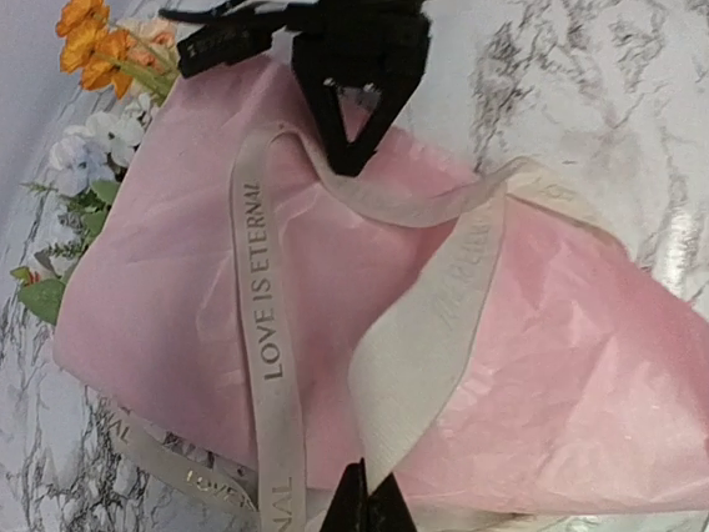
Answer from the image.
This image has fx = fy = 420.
Question: Depth ordering question: pixel (84, 91) in front of pixel (92, 39) relative to the camera?
Answer: no

Question: Depth ordering question: pixel (30, 377) in front of pixel (387, 35) relative to the camera?
Answer: no

Question: Pixel (92, 39) and pixel (84, 91): distance? Reply in plain English.
Answer: About 0.164m, straight-line.

